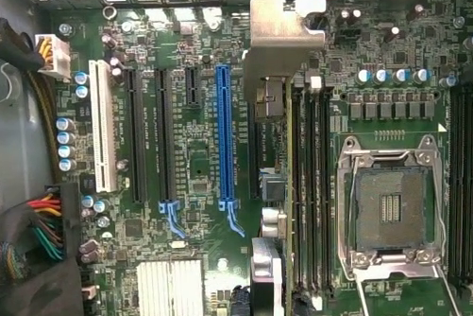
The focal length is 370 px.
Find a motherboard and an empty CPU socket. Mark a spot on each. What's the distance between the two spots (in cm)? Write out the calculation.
Motherboard: pixel (184, 242), depth ≈ 26.5 cm
Empty CPU socket: pixel (394, 208), depth ≈ 26.8 cm
Difference in the image plane ≈ 15.3 cm
Depth difference = 26.8 - 26.5 = 0.3 cm
Total distance = sqrt(difference in the image plane^2 + depth difference^2) = sqrt(15.3^2 + 0.3^2) = 15.3 cm
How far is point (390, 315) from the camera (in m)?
0.277
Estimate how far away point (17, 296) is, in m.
0.178
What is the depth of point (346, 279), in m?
0.271
